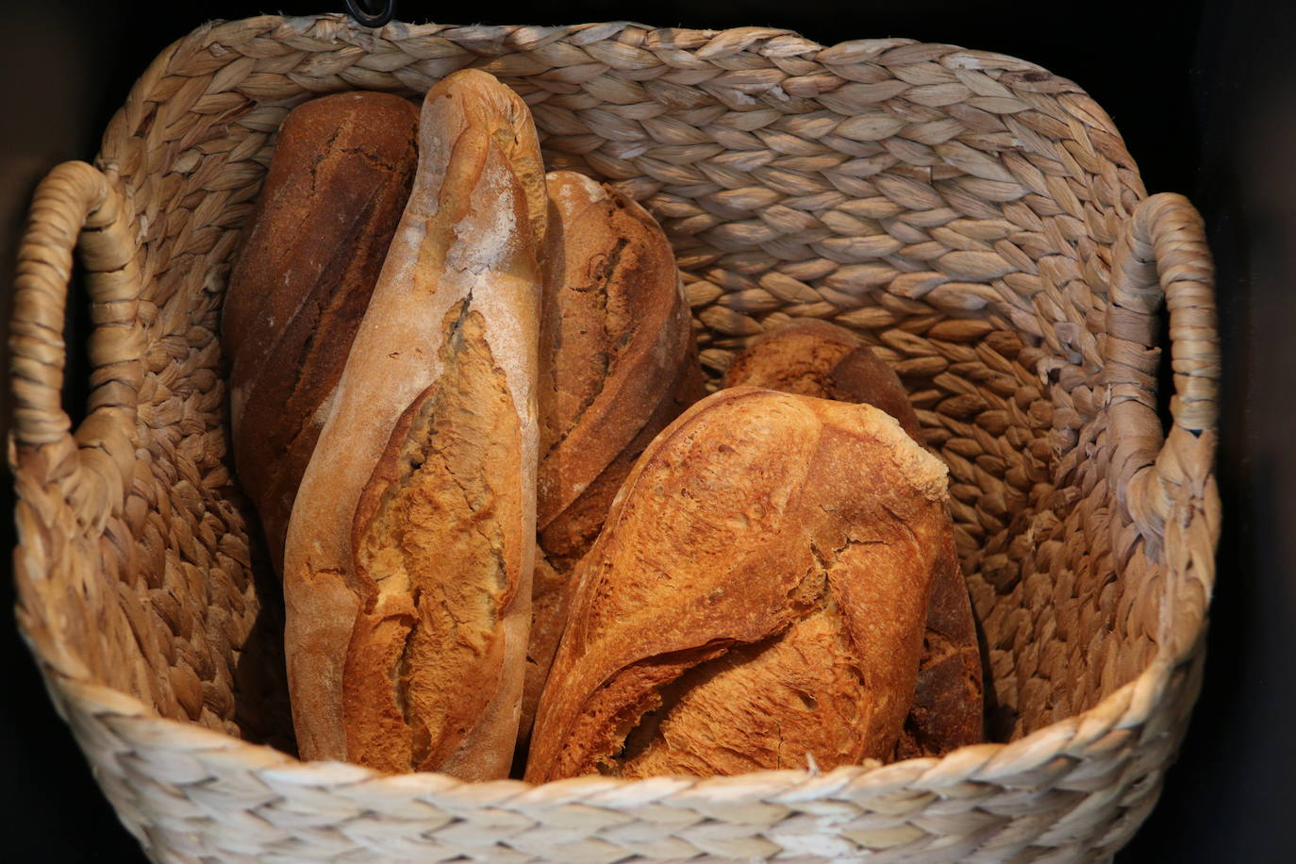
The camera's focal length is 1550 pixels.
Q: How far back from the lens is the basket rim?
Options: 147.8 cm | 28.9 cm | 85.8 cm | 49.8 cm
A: 49.8 cm
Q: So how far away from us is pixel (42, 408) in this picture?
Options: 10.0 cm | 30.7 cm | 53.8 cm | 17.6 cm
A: 53.8 cm
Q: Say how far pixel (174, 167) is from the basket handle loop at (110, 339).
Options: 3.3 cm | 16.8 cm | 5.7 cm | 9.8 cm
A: 9.8 cm
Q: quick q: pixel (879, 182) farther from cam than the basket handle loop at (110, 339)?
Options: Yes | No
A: Yes
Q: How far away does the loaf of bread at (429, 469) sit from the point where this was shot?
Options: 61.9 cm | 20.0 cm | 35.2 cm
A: 61.9 cm
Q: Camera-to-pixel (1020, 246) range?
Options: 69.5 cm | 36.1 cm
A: 69.5 cm
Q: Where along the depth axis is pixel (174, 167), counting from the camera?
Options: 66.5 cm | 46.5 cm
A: 66.5 cm
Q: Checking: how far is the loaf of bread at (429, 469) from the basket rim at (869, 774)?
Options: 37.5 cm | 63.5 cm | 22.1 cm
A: 22.1 cm
